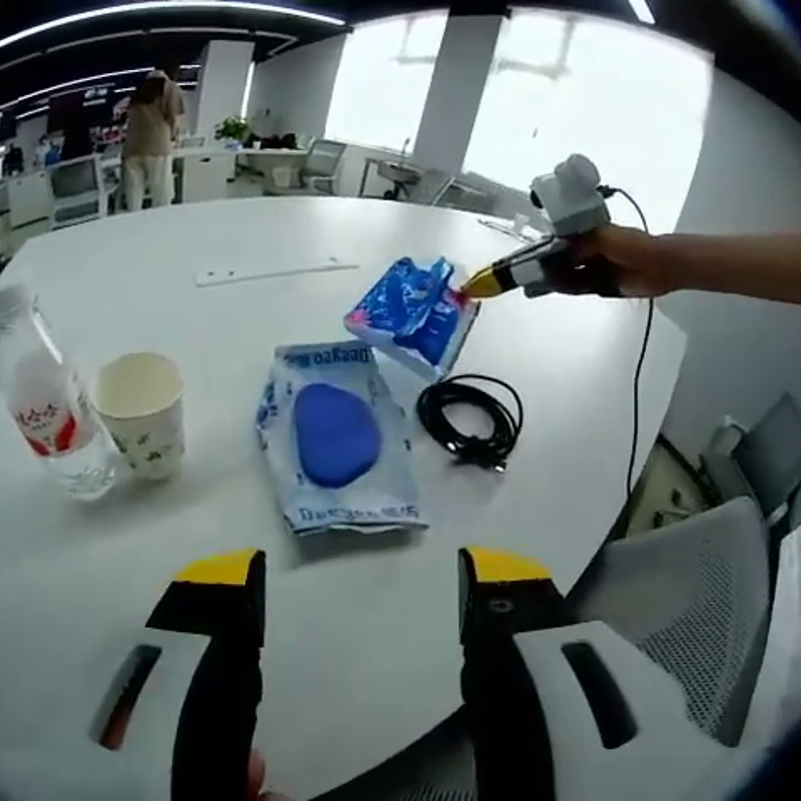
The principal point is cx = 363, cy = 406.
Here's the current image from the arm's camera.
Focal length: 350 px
Q1. Write the position of the blue-and-white pouch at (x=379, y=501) relative to the camera as x, y, z, in centimeters, using the axes x right, y down, z forward.
A1. (1.3, 7.9, 26.3)

Q2. where is the paper cup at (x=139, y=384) relative to the camera? answer as x, y, z in centimeters, using x right, y down, z forward.
A2. (-16.5, -1.0, 22.4)

Q3. Tell me the coordinates of the blue tissue pack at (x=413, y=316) in the camera's frame of reference, where the axes are x right, y down, z forward, in centimeters.
A3. (4.7, -7.6, 31.9)

